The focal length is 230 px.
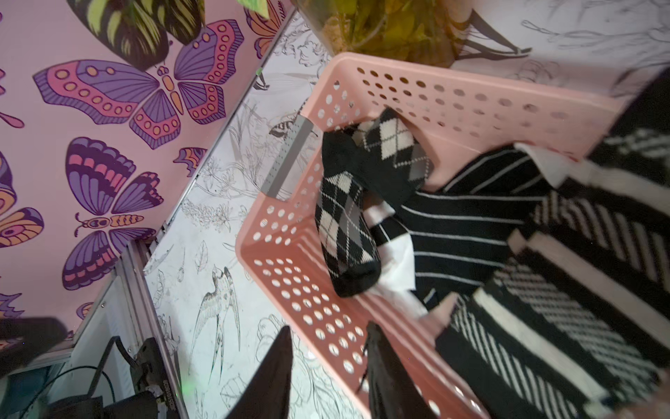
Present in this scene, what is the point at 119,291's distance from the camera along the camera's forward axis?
48.4cm

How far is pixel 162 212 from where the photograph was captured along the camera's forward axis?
52.2 centimetres

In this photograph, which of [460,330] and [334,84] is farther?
[334,84]

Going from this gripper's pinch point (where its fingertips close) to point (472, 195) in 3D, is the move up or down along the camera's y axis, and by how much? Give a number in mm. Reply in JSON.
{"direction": "up", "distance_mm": 59}

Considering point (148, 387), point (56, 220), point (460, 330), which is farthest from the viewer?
point (56, 220)

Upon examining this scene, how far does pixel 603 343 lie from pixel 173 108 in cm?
57.3

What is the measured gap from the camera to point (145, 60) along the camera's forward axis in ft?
0.507

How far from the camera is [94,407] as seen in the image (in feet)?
0.949

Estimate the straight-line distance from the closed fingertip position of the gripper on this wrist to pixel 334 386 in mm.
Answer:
194

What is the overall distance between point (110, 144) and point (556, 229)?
1.871 ft

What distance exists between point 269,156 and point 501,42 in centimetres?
29.8

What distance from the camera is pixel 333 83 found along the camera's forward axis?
223mm

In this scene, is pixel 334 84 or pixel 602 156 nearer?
pixel 602 156

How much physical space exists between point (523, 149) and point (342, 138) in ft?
0.489

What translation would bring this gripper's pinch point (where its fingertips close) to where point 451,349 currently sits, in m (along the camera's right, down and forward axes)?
(0.089, 0.048, 0.077)

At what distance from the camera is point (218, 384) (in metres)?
0.317

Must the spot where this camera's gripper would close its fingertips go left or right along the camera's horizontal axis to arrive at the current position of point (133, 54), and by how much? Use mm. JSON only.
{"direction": "left", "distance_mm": 125}

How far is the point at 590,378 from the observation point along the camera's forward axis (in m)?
0.133

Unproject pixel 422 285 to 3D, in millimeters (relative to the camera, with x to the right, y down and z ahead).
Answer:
(82, 65, 205)

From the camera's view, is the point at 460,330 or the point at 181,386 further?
the point at 181,386

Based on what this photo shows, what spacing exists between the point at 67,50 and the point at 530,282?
549 millimetres

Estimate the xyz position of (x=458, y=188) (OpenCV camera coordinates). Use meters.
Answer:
(0.114, -0.014, 0.207)

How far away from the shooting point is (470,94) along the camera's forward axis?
0.167 m

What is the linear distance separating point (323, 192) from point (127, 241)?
498 millimetres

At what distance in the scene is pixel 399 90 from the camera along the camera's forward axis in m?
0.211

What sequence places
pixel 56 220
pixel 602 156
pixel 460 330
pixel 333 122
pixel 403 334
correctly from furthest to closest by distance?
pixel 56 220 → pixel 333 122 → pixel 403 334 → pixel 460 330 → pixel 602 156

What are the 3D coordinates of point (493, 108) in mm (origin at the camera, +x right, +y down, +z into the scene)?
(117, -64, 165)
